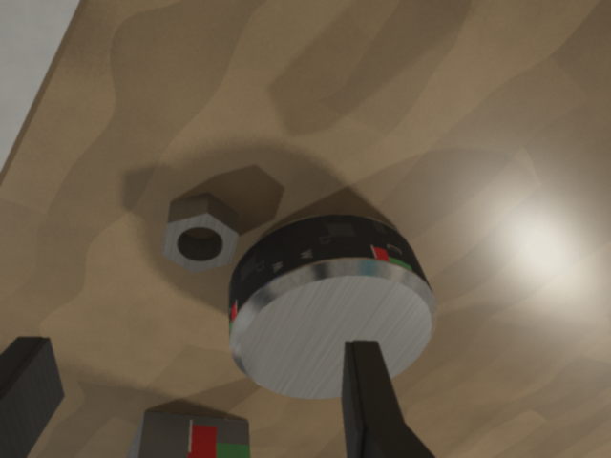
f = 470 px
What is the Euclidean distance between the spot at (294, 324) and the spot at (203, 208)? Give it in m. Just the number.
0.054
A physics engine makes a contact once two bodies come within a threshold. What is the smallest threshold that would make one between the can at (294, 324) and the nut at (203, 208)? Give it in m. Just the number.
0.006
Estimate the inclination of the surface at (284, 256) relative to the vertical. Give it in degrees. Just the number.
0
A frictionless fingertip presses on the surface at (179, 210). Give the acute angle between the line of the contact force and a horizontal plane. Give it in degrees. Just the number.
0
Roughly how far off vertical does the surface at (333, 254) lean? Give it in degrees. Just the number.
1
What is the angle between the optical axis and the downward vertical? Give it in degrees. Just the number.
40
